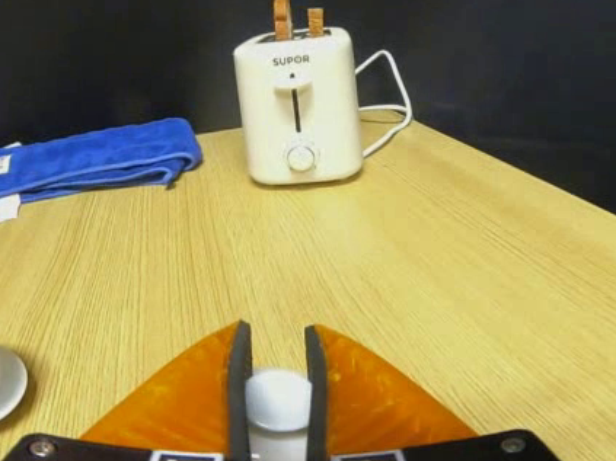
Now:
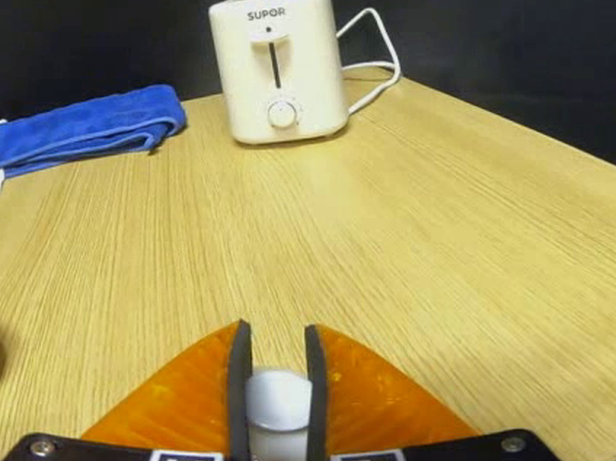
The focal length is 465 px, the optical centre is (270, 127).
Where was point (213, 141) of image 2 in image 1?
[230, 179]
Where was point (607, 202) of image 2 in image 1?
[607, 251]
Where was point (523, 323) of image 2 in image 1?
[526, 363]
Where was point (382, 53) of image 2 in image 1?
[394, 96]
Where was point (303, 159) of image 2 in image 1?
[319, 201]
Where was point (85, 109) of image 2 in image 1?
[101, 137]
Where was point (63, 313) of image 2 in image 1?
[91, 344]
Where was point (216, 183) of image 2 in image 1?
[235, 222]
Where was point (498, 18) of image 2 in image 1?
[509, 62]
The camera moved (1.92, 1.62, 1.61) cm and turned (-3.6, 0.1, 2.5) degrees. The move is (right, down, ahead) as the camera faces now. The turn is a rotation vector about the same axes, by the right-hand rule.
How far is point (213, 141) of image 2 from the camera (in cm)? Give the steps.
Match in image 1: (230, 179)
Lens distortion: too large to triangulate
Depth ≈ 53.5 cm
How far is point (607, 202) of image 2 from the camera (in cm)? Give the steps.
Match in image 1: (607, 251)
Lens distortion: too large to triangulate
Depth ≈ 24.8 cm
